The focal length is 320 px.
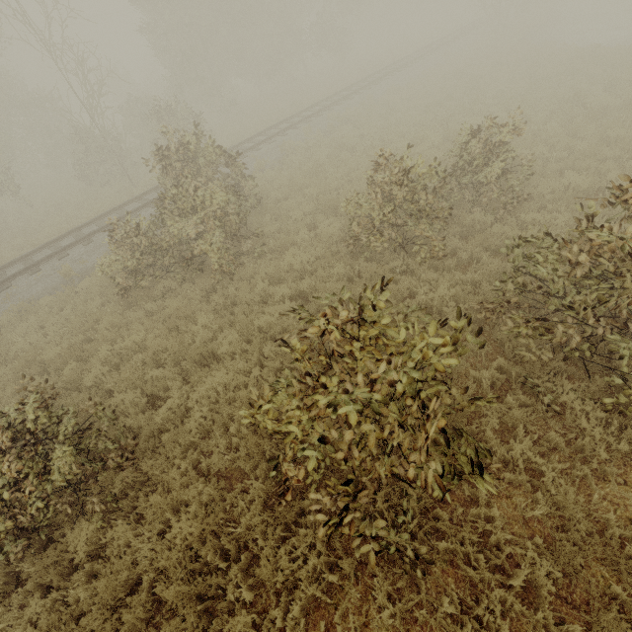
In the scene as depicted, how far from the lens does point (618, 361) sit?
4.82 meters

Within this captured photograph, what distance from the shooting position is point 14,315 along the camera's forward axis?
1023cm

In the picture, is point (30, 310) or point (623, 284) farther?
point (30, 310)

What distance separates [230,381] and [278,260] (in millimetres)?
4388

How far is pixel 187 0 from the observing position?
21.2 meters

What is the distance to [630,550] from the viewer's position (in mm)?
3555

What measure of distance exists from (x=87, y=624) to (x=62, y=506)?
1700 mm

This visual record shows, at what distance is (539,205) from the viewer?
28.4 ft

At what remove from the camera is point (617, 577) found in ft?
11.9

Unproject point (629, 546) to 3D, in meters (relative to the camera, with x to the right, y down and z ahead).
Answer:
(3.53, 2.59, 3.55)

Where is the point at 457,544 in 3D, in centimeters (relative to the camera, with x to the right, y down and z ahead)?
(186, 299, 414)

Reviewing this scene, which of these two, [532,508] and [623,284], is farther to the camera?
[532,508]

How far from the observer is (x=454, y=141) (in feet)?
26.8

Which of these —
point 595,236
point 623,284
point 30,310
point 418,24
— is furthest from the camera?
point 418,24

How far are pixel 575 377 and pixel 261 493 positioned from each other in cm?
546

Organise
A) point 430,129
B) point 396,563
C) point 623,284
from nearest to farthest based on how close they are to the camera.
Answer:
1. point 623,284
2. point 396,563
3. point 430,129

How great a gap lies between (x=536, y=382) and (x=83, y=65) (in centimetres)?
2239

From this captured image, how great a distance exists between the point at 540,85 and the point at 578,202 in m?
10.7

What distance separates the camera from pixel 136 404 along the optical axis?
6848 mm

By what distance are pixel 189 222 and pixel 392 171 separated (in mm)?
5253

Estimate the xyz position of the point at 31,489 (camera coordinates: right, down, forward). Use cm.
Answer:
(-397, 241, 440)

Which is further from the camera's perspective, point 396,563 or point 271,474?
point 396,563

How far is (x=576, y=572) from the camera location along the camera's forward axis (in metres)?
3.52
